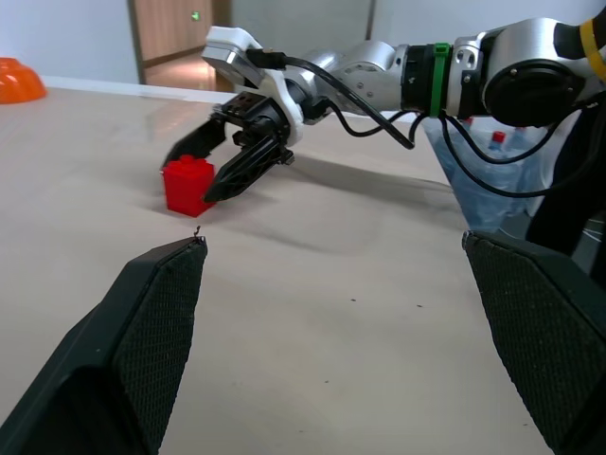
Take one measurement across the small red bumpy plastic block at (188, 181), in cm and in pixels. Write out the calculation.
True size: about 5.0 cm
Opposite edges: (188, 155), (188, 214)
Size in the image = 214 - 155 = 59 px
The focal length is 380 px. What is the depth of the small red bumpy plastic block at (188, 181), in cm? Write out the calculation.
Depth = focal length * true size / size in the image = 380 * 5.0 / 59 = 32.2 cm
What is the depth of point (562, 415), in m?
0.065
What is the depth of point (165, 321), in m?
0.073
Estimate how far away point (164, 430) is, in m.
0.071
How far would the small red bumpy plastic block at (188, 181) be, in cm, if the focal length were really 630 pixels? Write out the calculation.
Depth = focal length * true size / size in the image = 630 * 5.0 / 59 = 53.4 cm
